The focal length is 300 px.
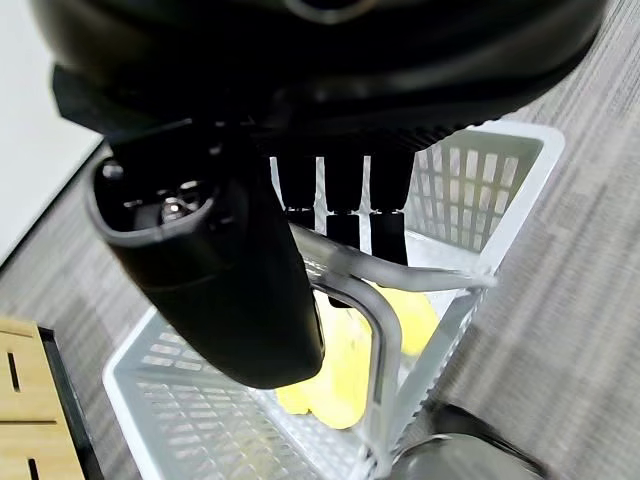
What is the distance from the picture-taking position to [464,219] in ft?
1.112

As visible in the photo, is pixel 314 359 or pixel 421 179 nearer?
pixel 314 359

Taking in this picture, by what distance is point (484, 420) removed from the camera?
1.663 feet

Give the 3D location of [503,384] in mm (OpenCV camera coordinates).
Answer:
(316, 230, 518)

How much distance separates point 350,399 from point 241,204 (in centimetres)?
36.5

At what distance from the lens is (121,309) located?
1.096 metres

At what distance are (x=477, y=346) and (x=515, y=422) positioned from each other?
0.126 meters

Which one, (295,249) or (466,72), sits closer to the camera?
(466,72)

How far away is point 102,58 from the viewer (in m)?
0.047

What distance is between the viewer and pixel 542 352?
51.6 cm

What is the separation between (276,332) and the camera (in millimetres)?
80

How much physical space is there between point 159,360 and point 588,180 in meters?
0.814

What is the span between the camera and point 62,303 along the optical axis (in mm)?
1285

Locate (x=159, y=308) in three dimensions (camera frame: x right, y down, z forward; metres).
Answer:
(-0.036, 0.013, 0.068)

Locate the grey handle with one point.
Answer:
(349, 275)

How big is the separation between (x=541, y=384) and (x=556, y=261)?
0.748 ft

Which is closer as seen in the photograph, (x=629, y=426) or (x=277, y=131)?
(x=277, y=131)

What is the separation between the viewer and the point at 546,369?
503mm
